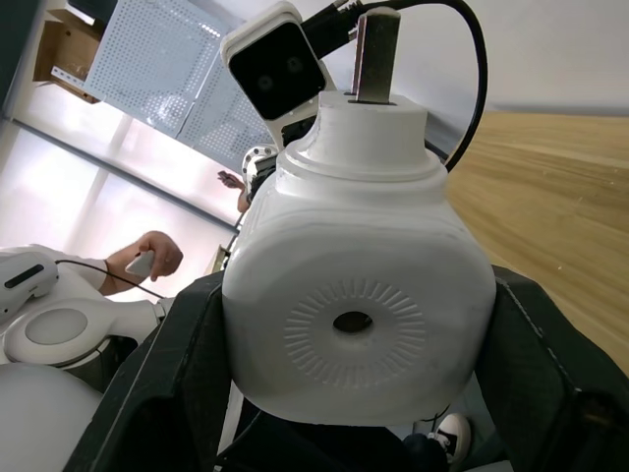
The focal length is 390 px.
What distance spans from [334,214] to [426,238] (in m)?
0.018

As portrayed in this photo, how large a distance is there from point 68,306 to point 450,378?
0.334 meters

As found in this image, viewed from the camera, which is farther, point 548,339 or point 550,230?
point 550,230

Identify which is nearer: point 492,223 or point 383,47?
point 383,47

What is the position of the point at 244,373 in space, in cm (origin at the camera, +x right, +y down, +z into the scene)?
(-1.6, 3.2, 8.7)

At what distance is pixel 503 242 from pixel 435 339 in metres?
0.423

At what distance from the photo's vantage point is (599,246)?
337 millimetres

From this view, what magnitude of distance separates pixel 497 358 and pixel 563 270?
34.2cm

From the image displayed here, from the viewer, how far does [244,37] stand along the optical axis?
0.191 m

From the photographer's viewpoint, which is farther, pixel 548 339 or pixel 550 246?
pixel 550 246

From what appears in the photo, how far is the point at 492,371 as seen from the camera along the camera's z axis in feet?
0.264

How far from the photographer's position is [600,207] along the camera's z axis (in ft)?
1.170

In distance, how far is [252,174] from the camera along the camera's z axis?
0.295 meters

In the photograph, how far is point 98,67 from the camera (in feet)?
4.801

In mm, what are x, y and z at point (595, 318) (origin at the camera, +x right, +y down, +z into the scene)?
(232, 70, 312)

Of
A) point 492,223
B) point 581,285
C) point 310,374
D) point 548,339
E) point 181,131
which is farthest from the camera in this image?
point 181,131

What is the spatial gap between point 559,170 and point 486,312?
1.409 ft

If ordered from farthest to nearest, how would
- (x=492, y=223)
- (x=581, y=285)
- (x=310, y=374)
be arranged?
(x=492, y=223) > (x=581, y=285) > (x=310, y=374)

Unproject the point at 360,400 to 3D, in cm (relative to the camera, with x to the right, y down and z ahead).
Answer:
(1.1, 3.9, 8.9)

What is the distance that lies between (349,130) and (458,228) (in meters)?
0.029

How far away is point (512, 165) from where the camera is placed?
504mm

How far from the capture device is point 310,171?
79mm

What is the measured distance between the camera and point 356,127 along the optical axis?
0.075 meters
